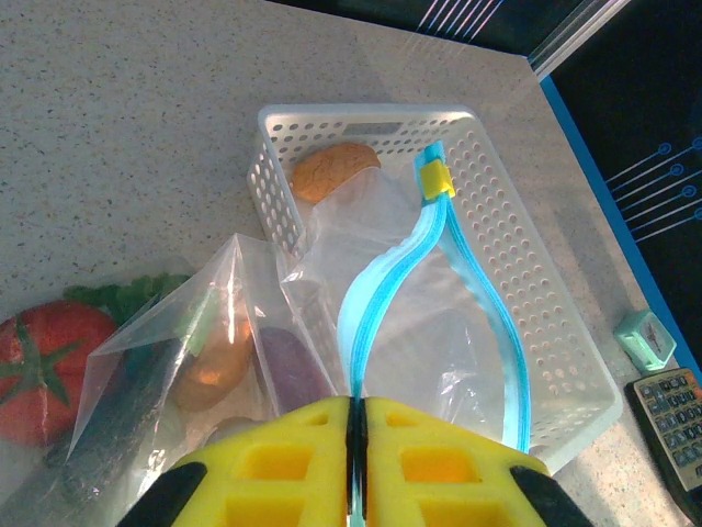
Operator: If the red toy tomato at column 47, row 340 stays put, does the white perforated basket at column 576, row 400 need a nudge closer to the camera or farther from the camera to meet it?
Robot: Closer.
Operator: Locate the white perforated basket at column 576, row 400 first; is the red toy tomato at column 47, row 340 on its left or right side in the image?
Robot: Left.
